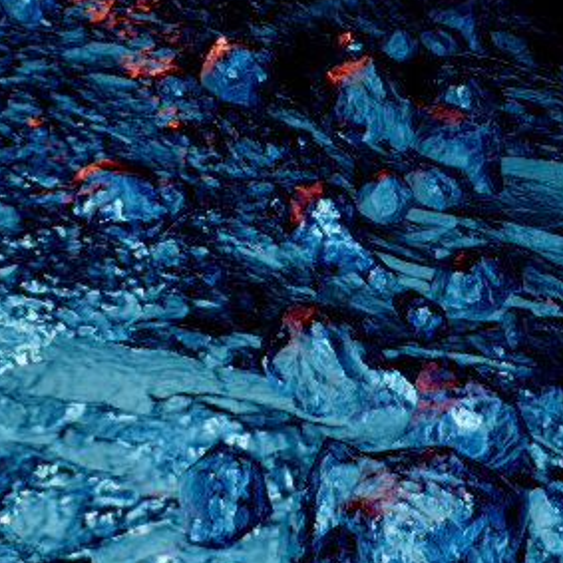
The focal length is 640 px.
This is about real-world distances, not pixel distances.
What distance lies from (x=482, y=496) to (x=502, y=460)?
125mm

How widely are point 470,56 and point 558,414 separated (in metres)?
1.63

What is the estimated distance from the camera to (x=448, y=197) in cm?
192

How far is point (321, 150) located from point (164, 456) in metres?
1.03

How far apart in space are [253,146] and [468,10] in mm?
1299

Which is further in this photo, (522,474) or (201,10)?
(201,10)

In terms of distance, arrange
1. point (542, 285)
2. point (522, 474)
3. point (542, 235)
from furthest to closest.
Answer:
point (542, 235) → point (542, 285) → point (522, 474)

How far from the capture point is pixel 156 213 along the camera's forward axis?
159 centimetres

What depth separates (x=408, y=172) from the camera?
6.46 feet

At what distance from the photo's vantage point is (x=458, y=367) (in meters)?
1.51

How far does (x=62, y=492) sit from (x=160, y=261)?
537 millimetres

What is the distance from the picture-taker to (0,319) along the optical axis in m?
1.47

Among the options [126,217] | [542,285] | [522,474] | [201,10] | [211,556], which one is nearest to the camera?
[211,556]

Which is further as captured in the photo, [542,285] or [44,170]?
[542,285]

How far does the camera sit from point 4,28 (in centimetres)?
196

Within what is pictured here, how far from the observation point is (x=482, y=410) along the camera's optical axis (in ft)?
4.56

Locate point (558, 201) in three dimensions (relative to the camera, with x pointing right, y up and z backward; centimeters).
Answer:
(95, 27, -204)

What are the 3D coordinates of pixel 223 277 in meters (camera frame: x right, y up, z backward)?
(-0.12, 0.02, -1.57)

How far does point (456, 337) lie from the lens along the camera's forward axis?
1625mm

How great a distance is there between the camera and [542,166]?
211cm

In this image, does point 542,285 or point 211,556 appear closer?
point 211,556

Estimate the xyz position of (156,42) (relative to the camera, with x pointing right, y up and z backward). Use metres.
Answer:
(-0.37, 0.75, -2.04)

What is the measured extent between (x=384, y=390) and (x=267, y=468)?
31 cm
